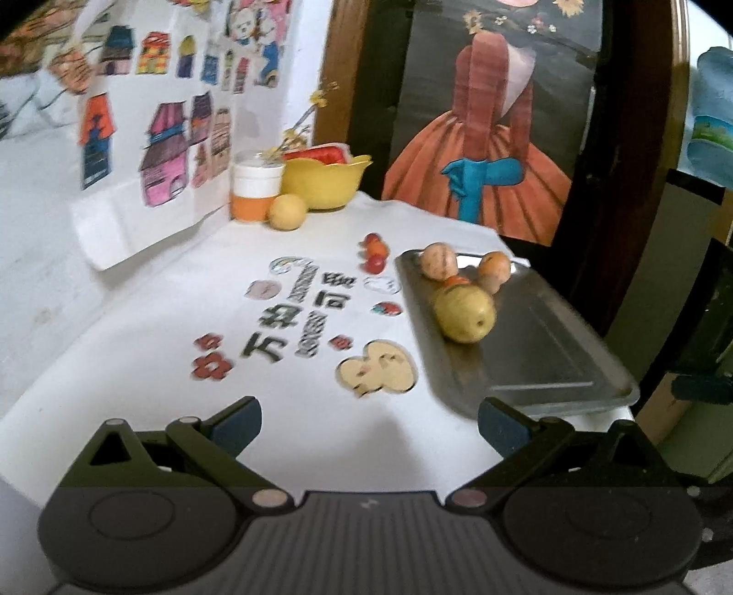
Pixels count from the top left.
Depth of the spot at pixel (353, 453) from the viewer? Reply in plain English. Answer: The spot at pixel (353, 453) appears at a camera distance of 19.0 centimetres.
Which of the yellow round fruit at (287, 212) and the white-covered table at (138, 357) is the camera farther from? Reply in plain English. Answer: Of the two, the yellow round fruit at (287, 212) and the white-covered table at (138, 357), the farther is the yellow round fruit.
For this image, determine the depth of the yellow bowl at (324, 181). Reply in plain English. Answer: Measured from the camera, the yellow bowl at (324, 181) is 53.9 centimetres away.
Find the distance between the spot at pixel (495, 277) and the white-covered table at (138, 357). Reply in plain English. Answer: The spot at pixel (495, 277) and the white-covered table at (138, 357) are 38.9 centimetres apart.
